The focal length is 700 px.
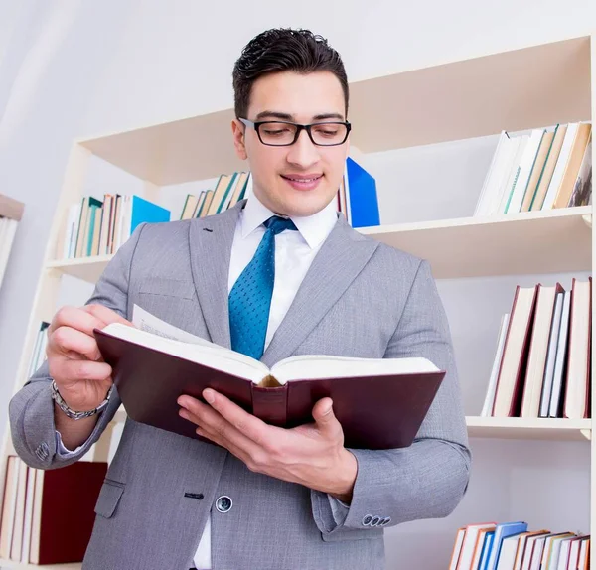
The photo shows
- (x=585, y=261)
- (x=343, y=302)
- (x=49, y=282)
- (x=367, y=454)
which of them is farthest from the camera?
(x=49, y=282)

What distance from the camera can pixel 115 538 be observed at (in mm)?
1119

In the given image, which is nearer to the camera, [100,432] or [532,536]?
[100,432]

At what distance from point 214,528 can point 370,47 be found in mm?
1825

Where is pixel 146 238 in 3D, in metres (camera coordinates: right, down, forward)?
(-0.29, -0.09, 1.34)

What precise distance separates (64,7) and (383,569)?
2.82m

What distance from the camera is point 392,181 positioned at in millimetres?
2221

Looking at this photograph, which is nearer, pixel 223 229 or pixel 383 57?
pixel 223 229

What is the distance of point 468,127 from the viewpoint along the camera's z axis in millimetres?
2062

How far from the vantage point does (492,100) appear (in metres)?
1.90

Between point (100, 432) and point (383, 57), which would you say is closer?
point (100, 432)

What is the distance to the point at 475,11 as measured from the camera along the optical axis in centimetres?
221

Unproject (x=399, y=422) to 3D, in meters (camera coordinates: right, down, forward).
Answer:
(0.14, 0.18, 0.94)

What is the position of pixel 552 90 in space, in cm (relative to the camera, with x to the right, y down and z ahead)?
(66, -51, 182)

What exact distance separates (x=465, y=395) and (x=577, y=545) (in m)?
0.61

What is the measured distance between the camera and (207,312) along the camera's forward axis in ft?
3.90

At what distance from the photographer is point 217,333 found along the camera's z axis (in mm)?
1156

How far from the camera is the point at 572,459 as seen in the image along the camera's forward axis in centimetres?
179

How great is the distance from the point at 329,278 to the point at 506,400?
1.97 feet

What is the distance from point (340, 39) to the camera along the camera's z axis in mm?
2449

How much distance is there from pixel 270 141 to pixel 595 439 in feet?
2.89

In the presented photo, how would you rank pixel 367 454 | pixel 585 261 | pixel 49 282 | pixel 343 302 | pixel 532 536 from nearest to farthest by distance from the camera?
1. pixel 367 454
2. pixel 343 302
3. pixel 532 536
4. pixel 585 261
5. pixel 49 282

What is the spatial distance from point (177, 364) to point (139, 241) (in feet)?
1.79
